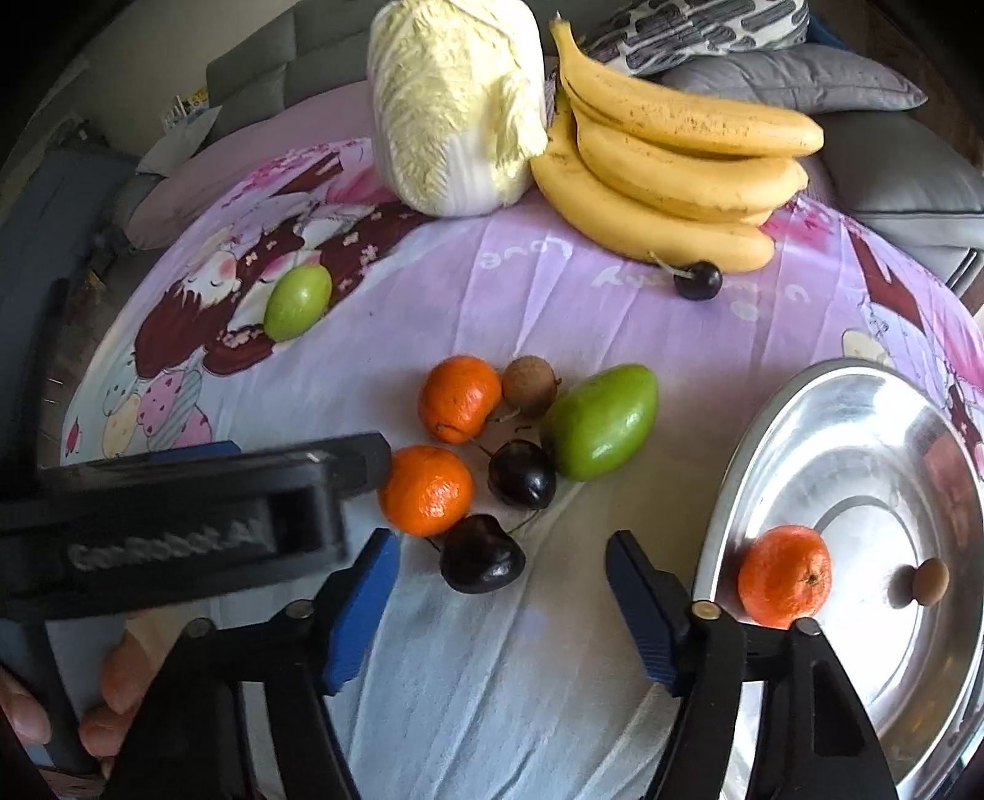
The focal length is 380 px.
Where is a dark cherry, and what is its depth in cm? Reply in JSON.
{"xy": [483, 559], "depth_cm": 12.2}
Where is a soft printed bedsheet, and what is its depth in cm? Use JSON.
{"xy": [521, 690], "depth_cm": 11.5}
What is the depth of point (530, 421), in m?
0.162
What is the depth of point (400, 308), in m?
0.200
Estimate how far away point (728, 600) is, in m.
0.113
